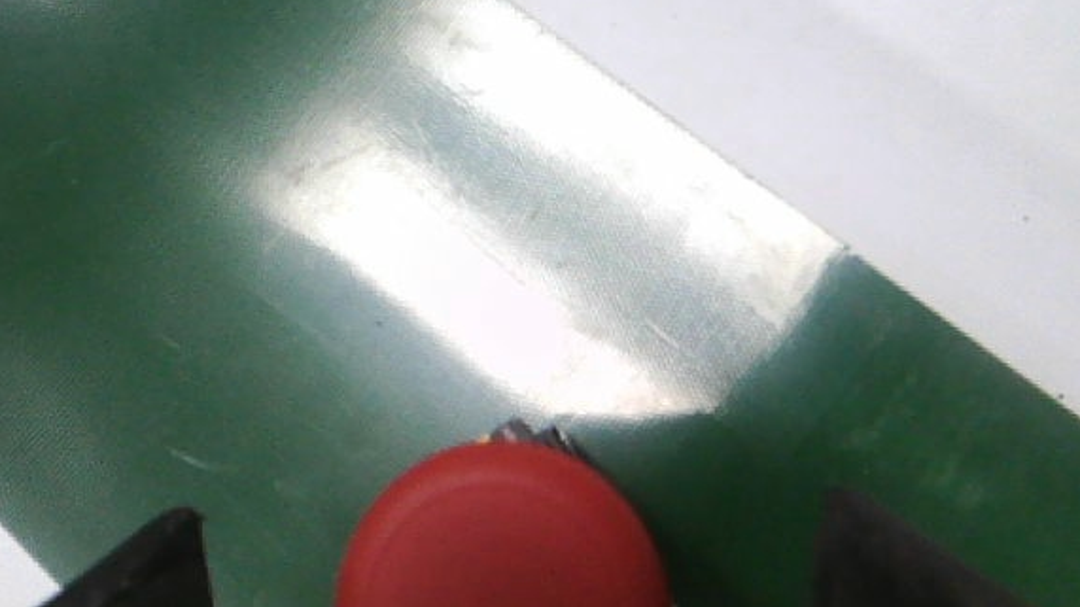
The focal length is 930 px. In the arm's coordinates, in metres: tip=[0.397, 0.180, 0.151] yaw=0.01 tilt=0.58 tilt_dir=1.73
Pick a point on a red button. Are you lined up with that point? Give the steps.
Red button: at (504, 600)
Going straight down, the gripper lands at: (531, 572)
Offset right in the picture ≈ -0.004 m
Offset up in the picture ≈ -0.003 m
Picture right, in the arm's axes = (cos(yaw), sin(yaw)) = (cos(0.01), sin(0.01)) = (1.000, 0.010)
Picture up, in the arm's axes = (-sin(yaw), cos(yaw)) = (-0.010, 1.000)
Move = offset right × picture right + offset up × picture up = -0.004 × (1.000, 0.010) + (-0.003) × (-0.010, 1.000) = (-0.004, -0.003) m
Goal = tip + move = (0.397, 0.180) + (-0.004, -0.003) = (0.393, 0.177) m
Distance to move = √((-0.004)² + (-0.003)²) = 0.005 m
Lined up (within 0.02 m)? 0.005 < 0.02, so yes
